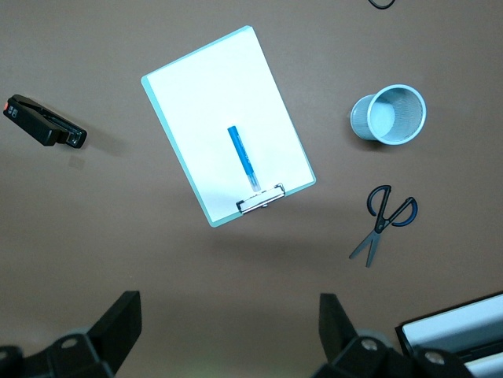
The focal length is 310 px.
(1) How much approach distance remains between the fingertips and the marker @ [244, 158], in cm?
Solution: 40.9
(2) up or down in the picture so the gripper points at the marker @ [244, 158]
Solution: up
